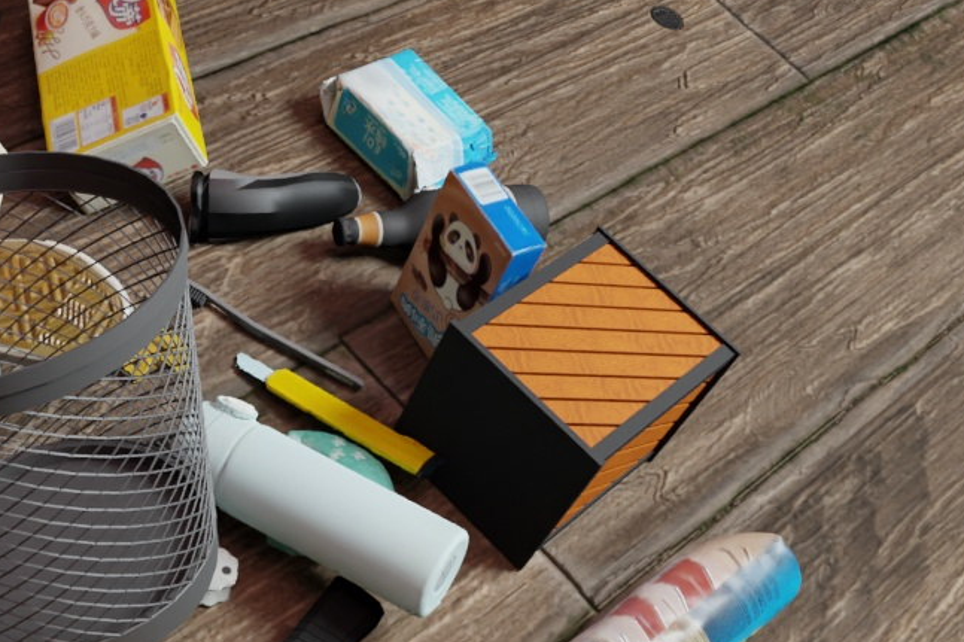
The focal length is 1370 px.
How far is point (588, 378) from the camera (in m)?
0.927
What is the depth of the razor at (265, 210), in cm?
109.6
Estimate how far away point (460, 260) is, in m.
1.014
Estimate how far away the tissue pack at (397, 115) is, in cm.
117.3
